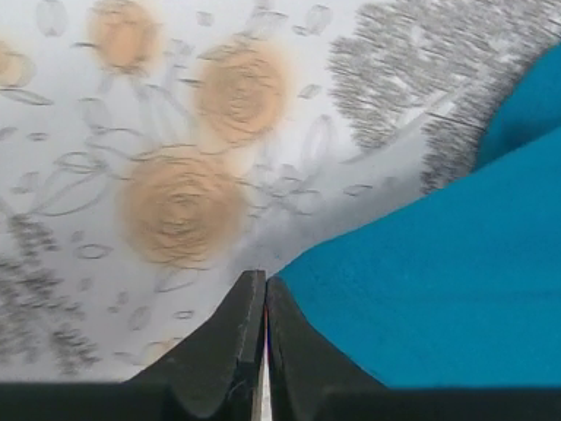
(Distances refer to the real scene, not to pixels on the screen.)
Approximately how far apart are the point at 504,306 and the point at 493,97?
2.79 inches

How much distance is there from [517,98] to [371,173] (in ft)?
0.184

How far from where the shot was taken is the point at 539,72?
0.195 metres

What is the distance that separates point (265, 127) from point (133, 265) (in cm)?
6.1

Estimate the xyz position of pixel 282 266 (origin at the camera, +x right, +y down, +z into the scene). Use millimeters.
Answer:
(1, 19, 197)

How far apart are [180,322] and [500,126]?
12.8cm

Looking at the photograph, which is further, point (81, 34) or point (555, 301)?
point (555, 301)

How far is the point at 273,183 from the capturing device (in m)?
0.189

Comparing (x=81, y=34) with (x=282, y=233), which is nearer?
(x=81, y=34)

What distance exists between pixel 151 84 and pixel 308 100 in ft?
0.163

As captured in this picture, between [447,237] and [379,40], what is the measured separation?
2.61 inches

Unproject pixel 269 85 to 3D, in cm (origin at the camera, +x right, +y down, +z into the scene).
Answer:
(-0.3, -3.9, 18.1)

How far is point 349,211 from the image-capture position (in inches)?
7.76

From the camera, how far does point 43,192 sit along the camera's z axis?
0.173 meters

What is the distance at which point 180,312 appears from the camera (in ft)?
0.632

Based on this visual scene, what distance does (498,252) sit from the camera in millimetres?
182

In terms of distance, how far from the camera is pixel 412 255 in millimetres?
179

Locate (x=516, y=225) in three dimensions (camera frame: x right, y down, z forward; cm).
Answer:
(7.4, 0.5, 18.1)

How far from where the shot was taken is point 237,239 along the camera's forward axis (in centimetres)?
19.1

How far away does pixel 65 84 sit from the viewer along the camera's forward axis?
6.57 inches
